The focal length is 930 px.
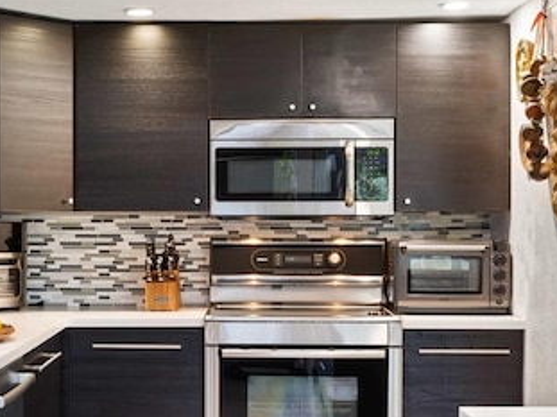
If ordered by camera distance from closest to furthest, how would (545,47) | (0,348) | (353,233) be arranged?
(0,348)
(545,47)
(353,233)

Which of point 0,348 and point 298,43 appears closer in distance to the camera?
point 0,348

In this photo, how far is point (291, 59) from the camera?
13.1ft

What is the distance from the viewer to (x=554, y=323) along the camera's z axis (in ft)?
11.3

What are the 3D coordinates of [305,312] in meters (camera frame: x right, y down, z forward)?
(0.11, 0.45, 4.01)

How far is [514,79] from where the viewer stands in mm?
3977

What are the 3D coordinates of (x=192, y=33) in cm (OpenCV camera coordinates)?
(-37, -75, 400)

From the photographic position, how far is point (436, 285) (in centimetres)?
396

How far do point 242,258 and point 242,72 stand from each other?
0.81 meters

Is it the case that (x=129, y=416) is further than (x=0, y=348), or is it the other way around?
(x=129, y=416)

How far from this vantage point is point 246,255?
4.13 meters

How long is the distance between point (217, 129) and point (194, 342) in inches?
36.3

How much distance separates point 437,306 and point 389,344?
1.15ft

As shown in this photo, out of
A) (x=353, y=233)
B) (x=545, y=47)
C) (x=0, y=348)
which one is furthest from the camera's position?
(x=353, y=233)

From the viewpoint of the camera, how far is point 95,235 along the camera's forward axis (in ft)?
14.1

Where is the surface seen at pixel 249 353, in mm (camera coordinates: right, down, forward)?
(-114, 575, 3682)

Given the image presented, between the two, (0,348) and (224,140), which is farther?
(224,140)

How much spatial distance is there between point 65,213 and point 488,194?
1861 millimetres

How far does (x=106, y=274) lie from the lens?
4298 millimetres

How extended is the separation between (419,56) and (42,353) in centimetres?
200

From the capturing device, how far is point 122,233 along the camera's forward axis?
4300 mm

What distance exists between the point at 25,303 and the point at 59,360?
2.40 feet

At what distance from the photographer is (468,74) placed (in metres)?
4.04
